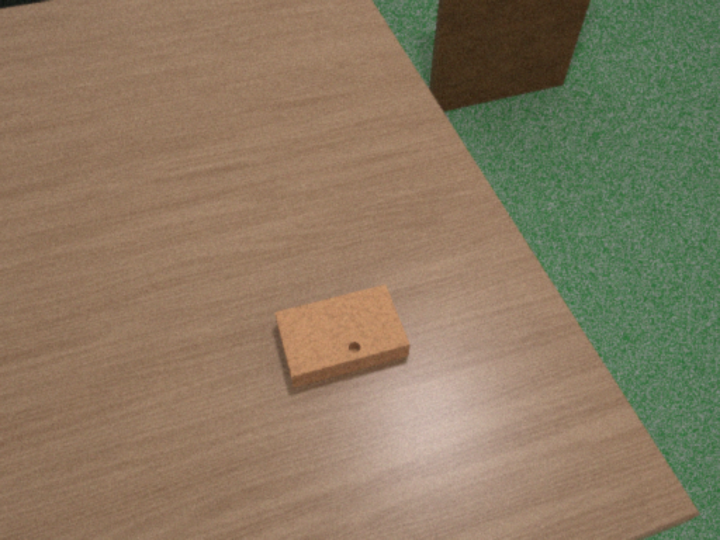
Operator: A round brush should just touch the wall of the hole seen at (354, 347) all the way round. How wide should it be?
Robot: 1.0 cm
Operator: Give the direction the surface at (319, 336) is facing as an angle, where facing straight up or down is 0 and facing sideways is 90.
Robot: 0 degrees
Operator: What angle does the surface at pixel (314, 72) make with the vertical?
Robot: 90 degrees
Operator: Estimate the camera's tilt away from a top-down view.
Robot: 36 degrees
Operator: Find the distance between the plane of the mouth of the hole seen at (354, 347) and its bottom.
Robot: 0.8 cm
